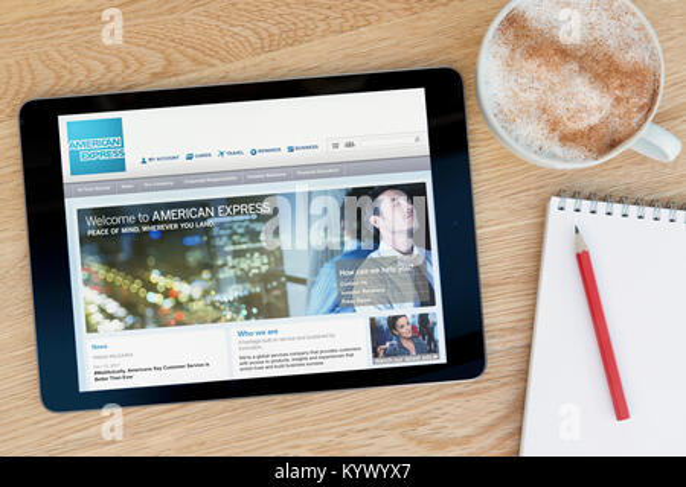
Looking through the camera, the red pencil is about 45cm away.
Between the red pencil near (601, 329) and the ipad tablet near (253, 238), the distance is 19cm.
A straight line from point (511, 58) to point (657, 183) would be 11cm long.
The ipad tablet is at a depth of 45cm.
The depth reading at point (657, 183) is 47cm.
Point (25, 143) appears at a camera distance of 46cm.
